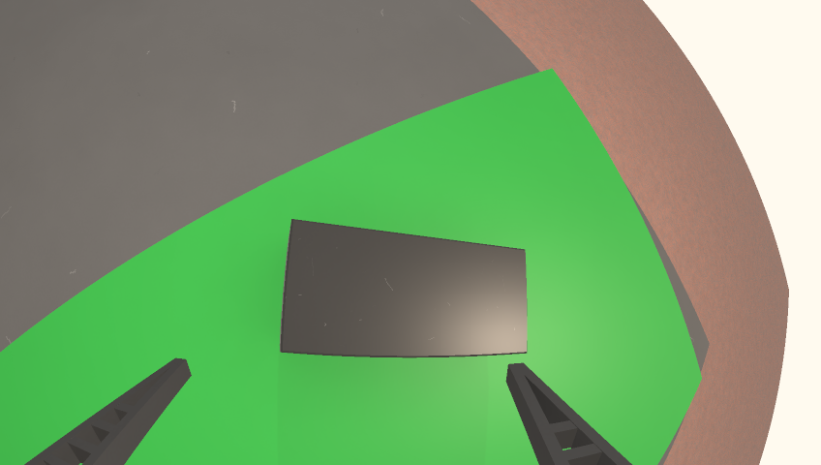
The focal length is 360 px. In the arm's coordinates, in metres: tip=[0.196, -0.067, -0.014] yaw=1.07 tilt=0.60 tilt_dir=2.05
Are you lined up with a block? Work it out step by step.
Block: pixel (400, 294)
Where the gripper would land if it went straight down: (313, 358)
Offset right in the image ≈ 0.024 m
Offset up in the image ≈ 0.023 m
Image right, in the arm's axes = (cos(yaw), sin(yaw)) = (cos(1.07), sin(1.07)) = (0.480, 0.877)
Image up, in the arm's axes = (-sin(yaw), cos(yaw)) = (-0.877, 0.480)
Move = offset right * image right + offset up * image up = 0.024 * (0.480, 0.877) + 0.023 * (-0.877, 0.480) = (-0.009, 0.032) m
Target = tip + move = (0.196, -0.067) + (-0.009, 0.032) = (0.187, -0.035) m
Length of the move = sqrt((-0.009)^2 + 0.032^2) = 0.033 m
Lined up (within 0.02 m)? 0.033 >= 0.02, so no
